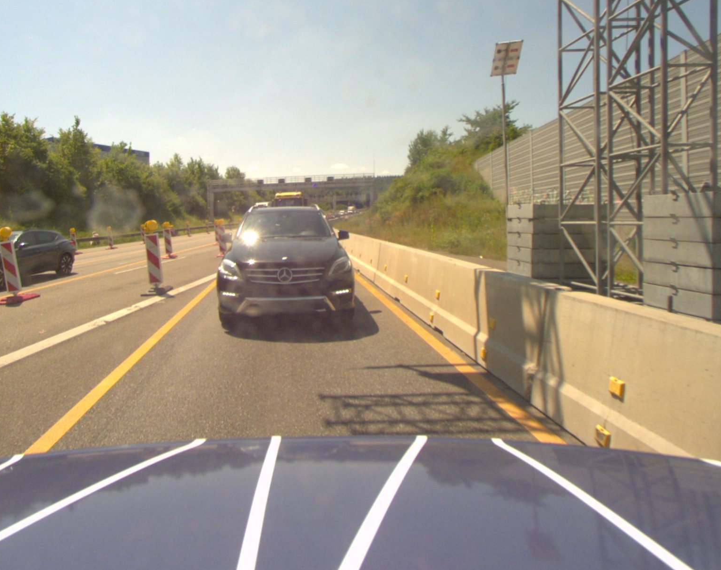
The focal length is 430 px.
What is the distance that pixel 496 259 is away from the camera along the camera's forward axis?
1474 cm

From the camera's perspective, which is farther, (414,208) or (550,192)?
(414,208)

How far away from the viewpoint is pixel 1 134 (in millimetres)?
30557

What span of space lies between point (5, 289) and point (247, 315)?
8.37 metres

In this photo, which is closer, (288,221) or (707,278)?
(707,278)

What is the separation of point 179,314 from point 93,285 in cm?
537

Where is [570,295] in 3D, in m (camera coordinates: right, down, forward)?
(3.01, 0.09, 7.25)

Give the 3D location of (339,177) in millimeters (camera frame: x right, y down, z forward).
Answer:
(-3554, -16457, 64679)

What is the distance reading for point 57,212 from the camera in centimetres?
3468

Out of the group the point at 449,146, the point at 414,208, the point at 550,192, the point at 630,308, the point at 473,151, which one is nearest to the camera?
the point at 630,308

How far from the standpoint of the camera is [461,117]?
4729cm

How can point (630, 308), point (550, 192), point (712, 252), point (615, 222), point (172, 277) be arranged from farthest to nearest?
point (550, 192)
point (172, 277)
point (630, 308)
point (615, 222)
point (712, 252)

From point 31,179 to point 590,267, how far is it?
41840mm

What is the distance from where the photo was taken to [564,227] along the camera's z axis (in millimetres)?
7249

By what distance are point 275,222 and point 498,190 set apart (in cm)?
2860

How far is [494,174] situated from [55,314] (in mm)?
31729

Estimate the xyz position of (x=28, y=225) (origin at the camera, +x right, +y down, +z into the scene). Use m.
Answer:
(-26.30, -4.45, 29.43)

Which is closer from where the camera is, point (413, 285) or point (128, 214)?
point (413, 285)

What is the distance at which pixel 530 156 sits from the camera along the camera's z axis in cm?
2627

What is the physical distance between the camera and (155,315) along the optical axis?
710cm

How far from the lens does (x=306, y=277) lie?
5.44 meters

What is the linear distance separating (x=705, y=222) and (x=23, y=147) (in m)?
44.0

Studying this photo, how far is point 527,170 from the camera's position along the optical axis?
88.2ft
